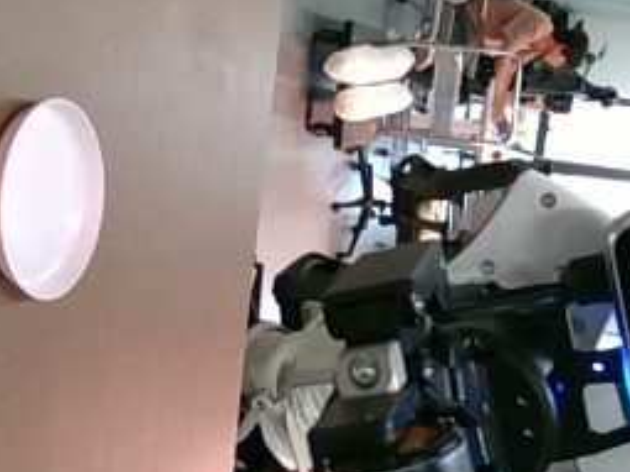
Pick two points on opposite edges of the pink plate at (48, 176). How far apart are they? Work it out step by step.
True size ≈ 18.5 cm
Opposite edges: (45, 102), (45, 300)
Size in pixels = 300 − 102 = 198 px
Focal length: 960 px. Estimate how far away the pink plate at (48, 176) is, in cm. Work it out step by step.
Depth = focal length × true size / size in pixels = 960 × 18.5 / 198 = 89.7 cm
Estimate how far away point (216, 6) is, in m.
1.263
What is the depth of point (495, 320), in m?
0.384
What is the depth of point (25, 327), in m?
0.913
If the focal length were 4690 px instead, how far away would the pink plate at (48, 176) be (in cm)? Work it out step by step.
Depth = focal length × true size / size in pixels = 4690 × 18.5 / 198 = 438.2 cm
